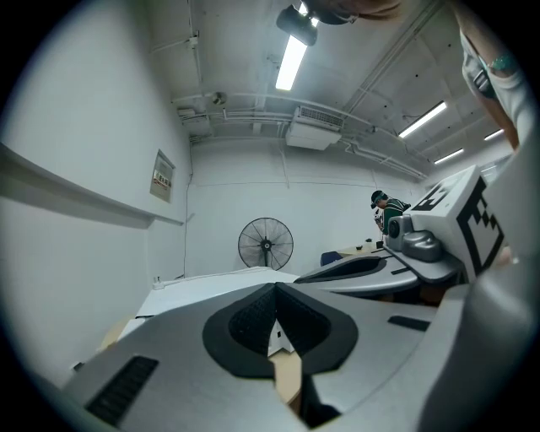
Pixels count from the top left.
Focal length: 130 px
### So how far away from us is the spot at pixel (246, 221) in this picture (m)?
Approximately 2.015 meters.

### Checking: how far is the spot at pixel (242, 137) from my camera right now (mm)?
Looks like 2185 millimeters.

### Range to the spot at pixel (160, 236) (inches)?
47.6 inches.

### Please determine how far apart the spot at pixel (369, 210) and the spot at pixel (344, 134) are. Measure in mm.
I'd say 1770 millimeters.

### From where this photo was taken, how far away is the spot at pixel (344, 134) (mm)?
2081 millimeters, roughly.

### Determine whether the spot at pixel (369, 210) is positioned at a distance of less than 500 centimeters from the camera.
yes

